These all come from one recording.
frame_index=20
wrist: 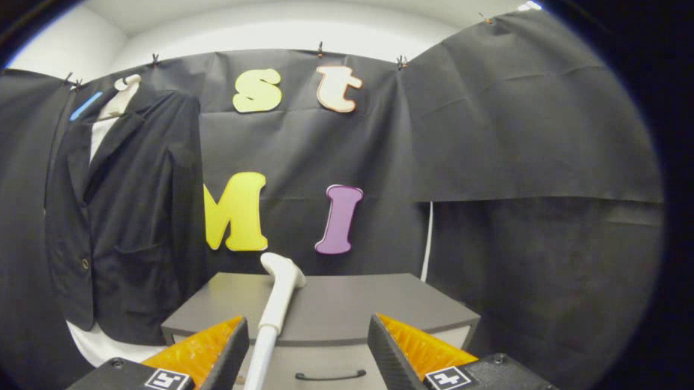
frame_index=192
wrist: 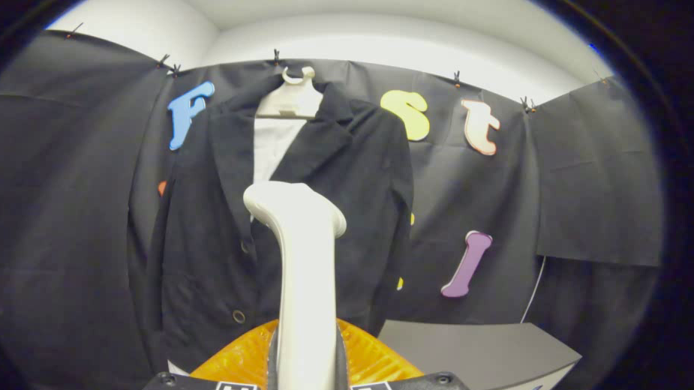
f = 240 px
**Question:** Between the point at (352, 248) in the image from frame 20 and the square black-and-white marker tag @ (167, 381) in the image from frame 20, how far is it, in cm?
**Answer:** About 92 cm apart.

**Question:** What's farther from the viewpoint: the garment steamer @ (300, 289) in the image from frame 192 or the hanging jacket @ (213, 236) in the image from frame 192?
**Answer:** I'd go with the hanging jacket.

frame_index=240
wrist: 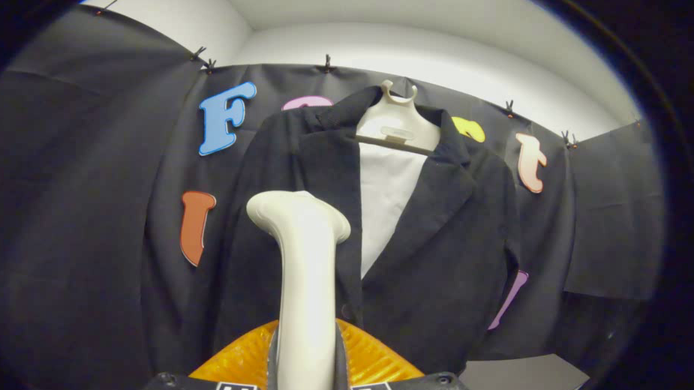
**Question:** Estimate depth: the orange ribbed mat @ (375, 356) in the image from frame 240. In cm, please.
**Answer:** Depth: 8 cm.

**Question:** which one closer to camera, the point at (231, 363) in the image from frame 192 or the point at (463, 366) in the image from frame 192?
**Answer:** The point at (231, 363) in the image from frame 192 is the nearer one.

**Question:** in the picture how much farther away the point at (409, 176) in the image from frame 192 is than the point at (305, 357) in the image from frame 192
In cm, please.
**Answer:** By about 30 cm.

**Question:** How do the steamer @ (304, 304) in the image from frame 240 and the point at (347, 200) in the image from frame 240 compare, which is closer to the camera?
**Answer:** The steamer @ (304, 304) in the image from frame 240 is nearer the lens.

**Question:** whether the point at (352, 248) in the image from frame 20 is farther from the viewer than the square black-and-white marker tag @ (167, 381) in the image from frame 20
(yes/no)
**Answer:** Yes

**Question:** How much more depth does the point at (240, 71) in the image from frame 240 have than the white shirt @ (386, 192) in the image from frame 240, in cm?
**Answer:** By about 64 cm.

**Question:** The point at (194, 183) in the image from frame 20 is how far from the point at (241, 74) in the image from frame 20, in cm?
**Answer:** About 74 cm.

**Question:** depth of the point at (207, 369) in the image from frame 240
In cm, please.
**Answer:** About 6 cm.

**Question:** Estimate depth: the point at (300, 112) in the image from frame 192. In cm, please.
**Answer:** It's about 39 cm away.

